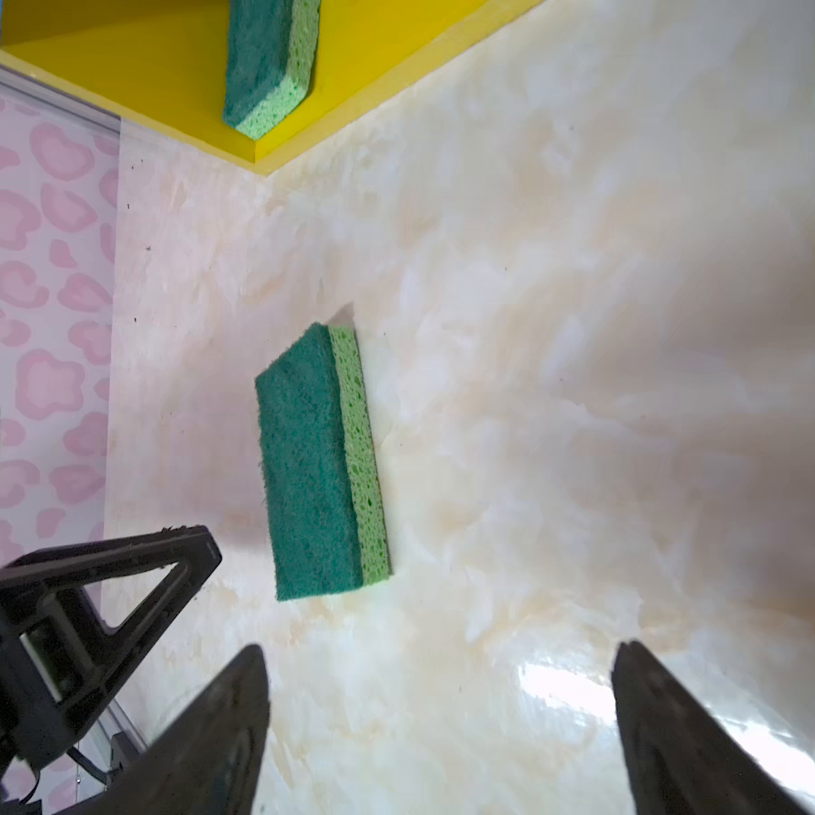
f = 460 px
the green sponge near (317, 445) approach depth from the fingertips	0.121 m
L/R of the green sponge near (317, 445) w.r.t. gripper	Left
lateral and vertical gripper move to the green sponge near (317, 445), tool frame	0.054 m left / 0.022 m down
